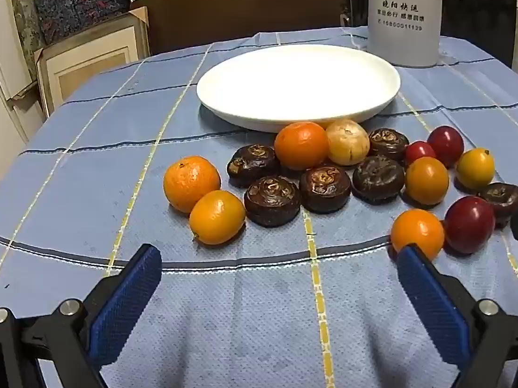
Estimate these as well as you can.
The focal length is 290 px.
Prompt: Looking at the picture, what's the actual width of the pale round fruit at x=349, y=144? Use centimeters. Roughly is fine. Leave out the unit.
Response: 4

Prompt: what depth is the small orange fruit at x=190, y=178 at
Use centimeters. Roughly is fine. Leave out the unit.
Response: 21

Prompt: Does the white plate at x=263, y=90 or the pale round fruit at x=349, y=144 sit farther from the camera?
Response: white plate

Prompt: Report the point-to-point distance between the small orange fruit at x=190, y=178 and the pale round fruit at x=349, y=144. Use centimeters. Roughly is fine. Leave out the unit.
Response: 13

